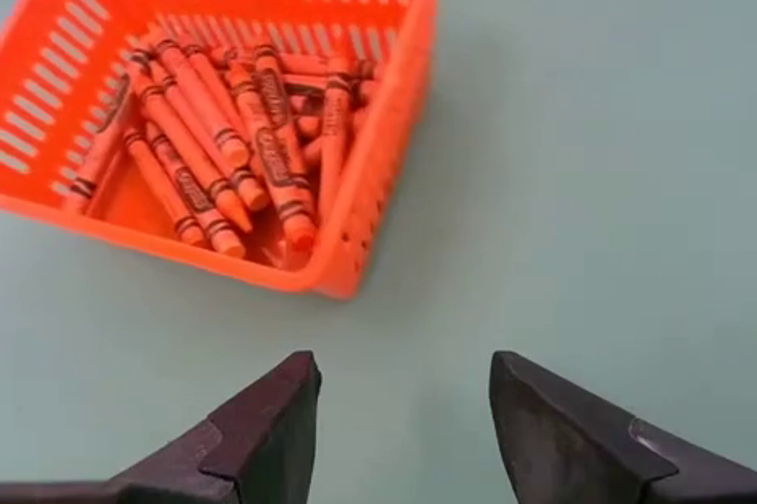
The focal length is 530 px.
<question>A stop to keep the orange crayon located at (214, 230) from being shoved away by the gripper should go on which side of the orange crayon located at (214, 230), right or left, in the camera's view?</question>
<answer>Left.</answer>
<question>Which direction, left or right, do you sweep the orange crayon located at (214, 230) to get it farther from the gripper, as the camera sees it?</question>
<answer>Left.</answer>
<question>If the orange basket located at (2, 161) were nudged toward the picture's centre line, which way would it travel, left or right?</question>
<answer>Right.</answer>
